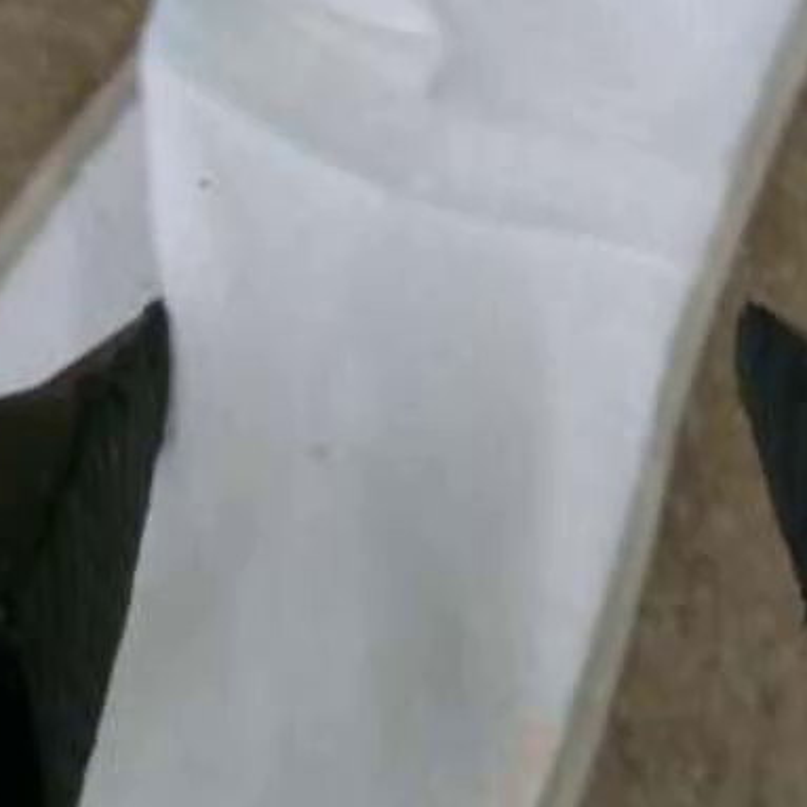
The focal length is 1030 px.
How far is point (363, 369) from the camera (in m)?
0.160
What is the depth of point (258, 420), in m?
0.158
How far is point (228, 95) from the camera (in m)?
0.157
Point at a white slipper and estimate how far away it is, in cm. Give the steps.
Position in the image: (430, 171)
Edge pixels: (30, 183), (674, 416)
Size in pixels = √((674 - 30)² + (416 - 183)²) = 685 px
Physical size ≈ 11.1 cm
Distance from the camera = focal length × physical size / size in pixels = 1030 × 11.1 / 685 = 16.7 cm
